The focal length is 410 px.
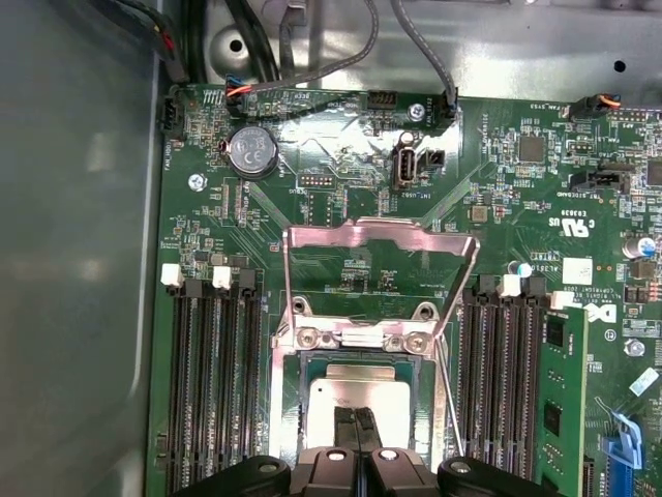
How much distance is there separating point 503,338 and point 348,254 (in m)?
0.075

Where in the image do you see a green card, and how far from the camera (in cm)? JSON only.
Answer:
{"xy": [564, 399], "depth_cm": 15.5}

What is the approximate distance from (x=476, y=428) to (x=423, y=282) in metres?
0.066

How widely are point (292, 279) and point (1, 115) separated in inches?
4.39

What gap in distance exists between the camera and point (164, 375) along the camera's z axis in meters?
0.175

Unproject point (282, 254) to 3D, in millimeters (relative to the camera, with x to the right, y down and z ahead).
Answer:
(-21, 0, 178)

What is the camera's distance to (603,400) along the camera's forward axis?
0.178 meters

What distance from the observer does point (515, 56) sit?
195 mm

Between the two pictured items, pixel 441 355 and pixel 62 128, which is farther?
pixel 441 355

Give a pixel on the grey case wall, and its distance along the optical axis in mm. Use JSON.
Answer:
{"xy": [71, 259], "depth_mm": 124}

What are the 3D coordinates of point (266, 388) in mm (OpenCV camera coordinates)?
(-28, 58, 176)

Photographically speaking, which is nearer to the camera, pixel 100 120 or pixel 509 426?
pixel 100 120

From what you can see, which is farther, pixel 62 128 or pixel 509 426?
pixel 509 426

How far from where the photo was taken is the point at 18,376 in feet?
0.342

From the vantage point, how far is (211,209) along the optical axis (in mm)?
179

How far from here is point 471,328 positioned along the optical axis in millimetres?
175

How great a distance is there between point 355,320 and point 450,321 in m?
0.041

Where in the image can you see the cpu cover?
[377,235]

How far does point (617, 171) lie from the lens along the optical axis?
0.589ft

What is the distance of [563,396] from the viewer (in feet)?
0.509
